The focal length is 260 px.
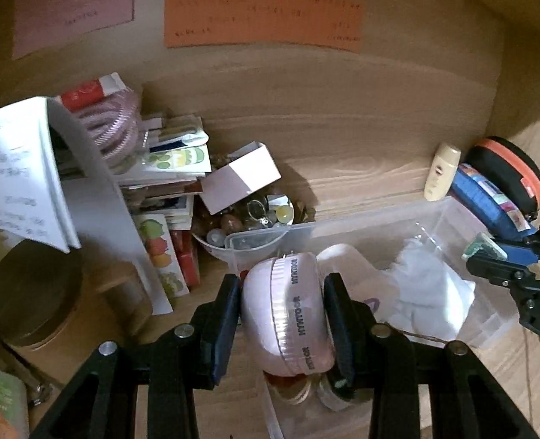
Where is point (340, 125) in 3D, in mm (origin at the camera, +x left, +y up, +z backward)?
(-84, 113, -295)

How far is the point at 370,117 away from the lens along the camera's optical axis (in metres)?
0.297

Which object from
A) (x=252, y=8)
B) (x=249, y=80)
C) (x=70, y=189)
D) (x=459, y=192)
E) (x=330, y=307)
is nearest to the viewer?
(x=330, y=307)

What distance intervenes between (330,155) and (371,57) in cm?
13.4

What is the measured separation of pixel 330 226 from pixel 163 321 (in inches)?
7.01

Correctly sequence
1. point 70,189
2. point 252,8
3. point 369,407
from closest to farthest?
point 70,189
point 369,407
point 252,8

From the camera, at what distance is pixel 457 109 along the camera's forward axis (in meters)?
0.314

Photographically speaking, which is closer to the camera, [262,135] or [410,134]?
[262,135]

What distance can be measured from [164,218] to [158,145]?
0.057 meters

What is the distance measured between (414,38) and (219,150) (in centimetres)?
28.0

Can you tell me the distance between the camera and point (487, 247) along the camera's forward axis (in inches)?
6.15

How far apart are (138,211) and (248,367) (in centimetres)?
15.0

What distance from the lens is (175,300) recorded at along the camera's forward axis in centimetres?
24.0

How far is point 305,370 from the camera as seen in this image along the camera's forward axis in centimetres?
9.7

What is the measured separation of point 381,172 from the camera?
0.357m

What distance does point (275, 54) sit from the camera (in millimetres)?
226

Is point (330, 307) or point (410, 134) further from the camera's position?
point (410, 134)

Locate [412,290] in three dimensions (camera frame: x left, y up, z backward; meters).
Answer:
(-0.122, -0.062, -0.197)

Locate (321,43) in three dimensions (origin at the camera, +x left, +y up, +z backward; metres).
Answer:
(-0.051, 0.182, -0.226)

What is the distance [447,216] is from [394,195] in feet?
0.438

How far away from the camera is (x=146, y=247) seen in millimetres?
185

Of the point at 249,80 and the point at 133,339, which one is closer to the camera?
the point at 133,339

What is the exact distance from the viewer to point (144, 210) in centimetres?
18.1
